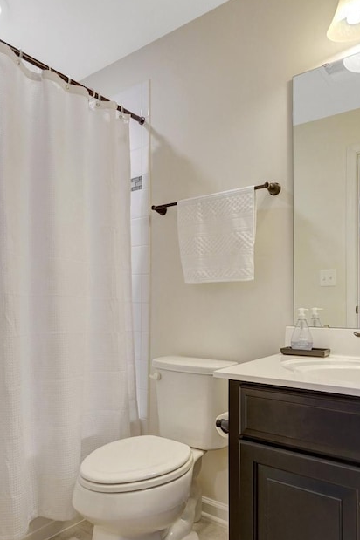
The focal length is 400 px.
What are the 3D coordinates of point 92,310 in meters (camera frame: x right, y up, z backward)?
(-0.40, -0.19, -1.79)

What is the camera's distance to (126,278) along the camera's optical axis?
1916 millimetres

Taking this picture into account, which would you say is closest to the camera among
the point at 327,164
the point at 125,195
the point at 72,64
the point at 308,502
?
the point at 308,502

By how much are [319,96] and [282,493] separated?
55.6 inches

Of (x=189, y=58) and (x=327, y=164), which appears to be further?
(x=189, y=58)

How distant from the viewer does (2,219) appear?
1425 millimetres

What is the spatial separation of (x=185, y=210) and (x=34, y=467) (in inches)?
50.2

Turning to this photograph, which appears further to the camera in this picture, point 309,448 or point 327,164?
point 327,164

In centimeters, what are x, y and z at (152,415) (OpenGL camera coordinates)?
(-15, -77, -200)

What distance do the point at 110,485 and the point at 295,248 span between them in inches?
43.8

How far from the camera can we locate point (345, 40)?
1.57 meters

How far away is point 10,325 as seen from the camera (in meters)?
1.38

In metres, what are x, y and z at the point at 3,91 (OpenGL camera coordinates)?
(-0.65, 0.65, -1.50)

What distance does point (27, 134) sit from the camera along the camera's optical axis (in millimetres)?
1617

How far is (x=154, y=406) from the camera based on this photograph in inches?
79.0

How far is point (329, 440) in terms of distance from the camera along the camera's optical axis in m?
0.99

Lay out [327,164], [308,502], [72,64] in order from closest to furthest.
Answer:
[308,502] → [327,164] → [72,64]

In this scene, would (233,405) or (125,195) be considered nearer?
(233,405)

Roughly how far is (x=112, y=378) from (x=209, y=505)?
757mm

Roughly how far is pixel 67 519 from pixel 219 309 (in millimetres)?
1089

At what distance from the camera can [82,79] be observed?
8.21 feet

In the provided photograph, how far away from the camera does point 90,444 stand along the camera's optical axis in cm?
170

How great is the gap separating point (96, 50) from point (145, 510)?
222cm
